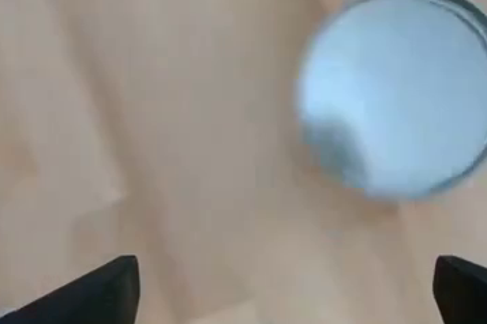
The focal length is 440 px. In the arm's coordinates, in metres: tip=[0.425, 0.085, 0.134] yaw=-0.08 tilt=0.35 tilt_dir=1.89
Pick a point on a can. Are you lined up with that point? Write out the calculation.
Can: pixel (405, 90)
Going straight down, the gripper lands at: (305, 221)
Offset right in the image ≈ 0.034 m
Offset up in the image ≈ 0.052 m
Image right, in the arm's axes = (cos(yaw), sin(yaw)) = (cos(-0.08), sin(-0.08)) = (0.997, -0.080)
Image up, in the arm's axes = (-sin(yaw), cos(yaw)) = (0.080, 0.997)
Move = offset right × image right + offset up × image up = 0.034 × (0.997, -0.080) + 0.052 × (0.080, 0.997) = (0.038, 0.049) m
New position = tip + move = (0.425, 0.085) + (0.038, 0.049) = (0.463, 0.134) m
Distance to move = √(0.038² + 0.049²) = 0.062 m
Lined up (within 0.02 m)? 0.062 ≥ 0.02, so no
